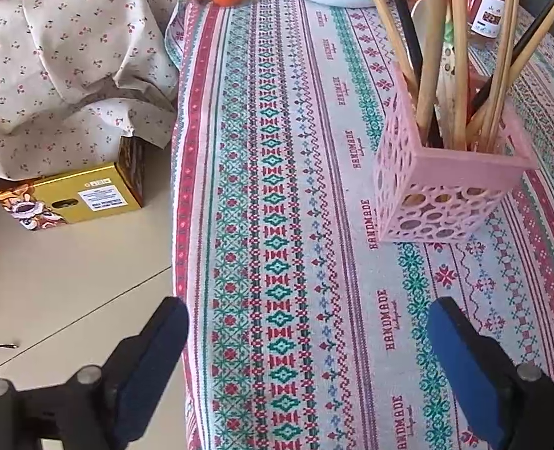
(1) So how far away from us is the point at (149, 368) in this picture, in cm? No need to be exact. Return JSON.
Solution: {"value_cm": 8}
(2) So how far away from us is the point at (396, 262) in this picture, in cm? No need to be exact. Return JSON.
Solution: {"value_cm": 23}
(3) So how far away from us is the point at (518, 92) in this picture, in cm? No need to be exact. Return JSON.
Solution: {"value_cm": 33}
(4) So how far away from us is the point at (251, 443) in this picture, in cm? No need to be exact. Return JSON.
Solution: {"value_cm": 17}
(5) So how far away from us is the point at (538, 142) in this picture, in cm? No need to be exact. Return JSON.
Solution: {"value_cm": 28}
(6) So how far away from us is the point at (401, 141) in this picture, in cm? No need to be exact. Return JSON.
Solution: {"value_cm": 18}
